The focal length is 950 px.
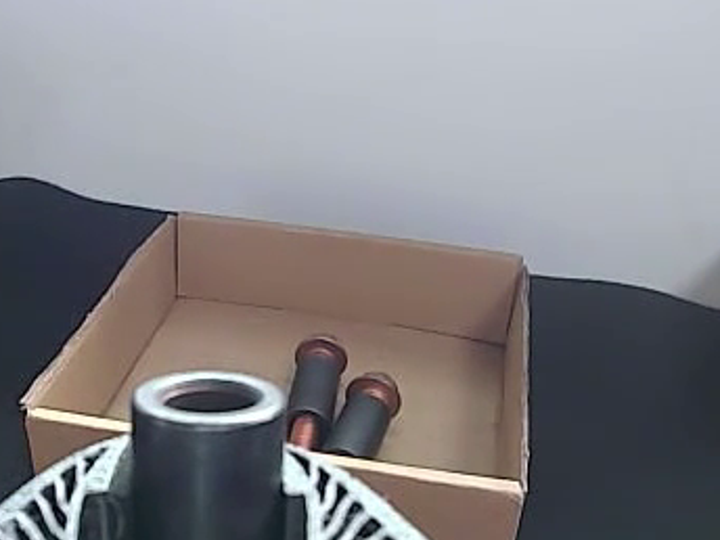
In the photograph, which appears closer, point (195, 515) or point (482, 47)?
point (195, 515)

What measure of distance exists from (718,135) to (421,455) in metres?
0.20

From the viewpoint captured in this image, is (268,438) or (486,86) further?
(486,86)

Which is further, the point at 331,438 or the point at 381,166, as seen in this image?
the point at 381,166

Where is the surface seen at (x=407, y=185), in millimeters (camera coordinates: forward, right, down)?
(480, 23, -42)

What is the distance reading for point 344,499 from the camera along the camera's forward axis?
11.7cm

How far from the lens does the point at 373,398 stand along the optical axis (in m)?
0.34

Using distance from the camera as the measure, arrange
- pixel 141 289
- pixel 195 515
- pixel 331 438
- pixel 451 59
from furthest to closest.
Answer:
1. pixel 451 59
2. pixel 141 289
3. pixel 331 438
4. pixel 195 515

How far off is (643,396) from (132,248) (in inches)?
9.75

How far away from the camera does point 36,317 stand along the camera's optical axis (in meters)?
0.41

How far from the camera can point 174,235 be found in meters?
0.42

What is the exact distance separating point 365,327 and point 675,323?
5.54 inches

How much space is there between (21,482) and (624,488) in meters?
0.21

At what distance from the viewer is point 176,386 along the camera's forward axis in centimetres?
12.2

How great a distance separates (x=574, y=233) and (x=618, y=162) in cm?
3.9

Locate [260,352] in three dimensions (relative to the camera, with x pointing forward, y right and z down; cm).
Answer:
(39.7, -4.1, 3.5)

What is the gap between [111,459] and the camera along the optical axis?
0.12 metres

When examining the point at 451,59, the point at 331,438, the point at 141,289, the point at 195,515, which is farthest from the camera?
the point at 451,59

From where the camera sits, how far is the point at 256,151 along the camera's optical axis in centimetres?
49.0

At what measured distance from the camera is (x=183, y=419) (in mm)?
111

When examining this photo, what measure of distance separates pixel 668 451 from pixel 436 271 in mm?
112

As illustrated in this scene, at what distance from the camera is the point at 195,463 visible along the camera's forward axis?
0.11 metres

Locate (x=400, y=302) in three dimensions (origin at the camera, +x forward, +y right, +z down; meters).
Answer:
(0.418, 0.017, 0.014)
